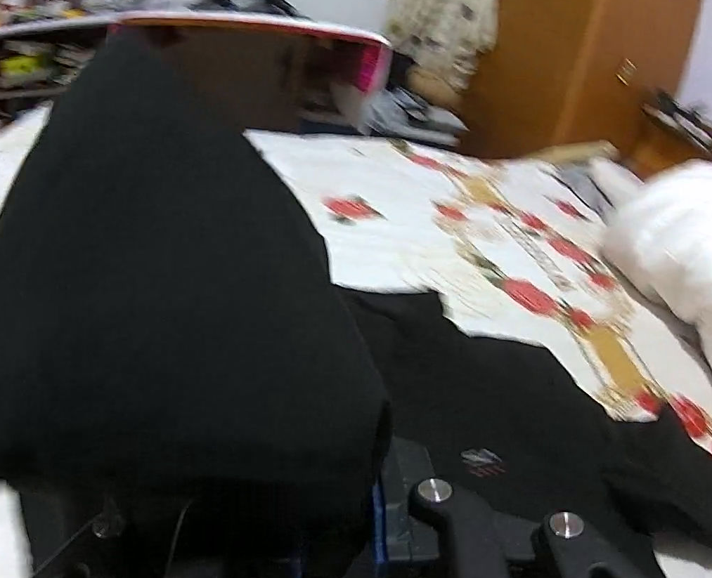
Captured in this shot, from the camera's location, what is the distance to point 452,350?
1.440 ft

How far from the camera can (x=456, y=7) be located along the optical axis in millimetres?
1552

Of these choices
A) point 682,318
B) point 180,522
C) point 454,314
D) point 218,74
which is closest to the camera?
point 180,522

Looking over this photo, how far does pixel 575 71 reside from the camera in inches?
45.49

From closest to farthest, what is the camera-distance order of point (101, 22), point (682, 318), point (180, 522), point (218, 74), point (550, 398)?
point (180, 522), point (550, 398), point (682, 318), point (101, 22), point (218, 74)

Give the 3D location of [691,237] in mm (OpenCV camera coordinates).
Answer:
(649, -102, 646)

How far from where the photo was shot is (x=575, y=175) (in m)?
1.230

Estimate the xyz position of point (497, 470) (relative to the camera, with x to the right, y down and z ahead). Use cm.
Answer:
(12.9, 16.2, 35.0)

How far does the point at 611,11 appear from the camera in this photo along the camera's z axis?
1.008m

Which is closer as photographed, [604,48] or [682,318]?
[682,318]

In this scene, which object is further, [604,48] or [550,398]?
[604,48]

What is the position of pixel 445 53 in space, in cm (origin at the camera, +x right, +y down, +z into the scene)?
(40.2, -103.3, 167.5)

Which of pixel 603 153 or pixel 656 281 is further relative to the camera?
pixel 603 153

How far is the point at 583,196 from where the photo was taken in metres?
1.191

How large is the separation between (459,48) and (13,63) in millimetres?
1833

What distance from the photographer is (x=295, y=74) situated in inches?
55.18

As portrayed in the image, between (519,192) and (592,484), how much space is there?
932 millimetres

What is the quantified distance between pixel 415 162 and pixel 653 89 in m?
1.035

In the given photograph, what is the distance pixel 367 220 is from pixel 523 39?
124.7 centimetres

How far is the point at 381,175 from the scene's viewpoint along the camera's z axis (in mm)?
964

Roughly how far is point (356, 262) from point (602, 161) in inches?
40.09

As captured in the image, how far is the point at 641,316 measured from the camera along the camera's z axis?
2.362 feet

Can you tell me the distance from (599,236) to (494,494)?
923 mm
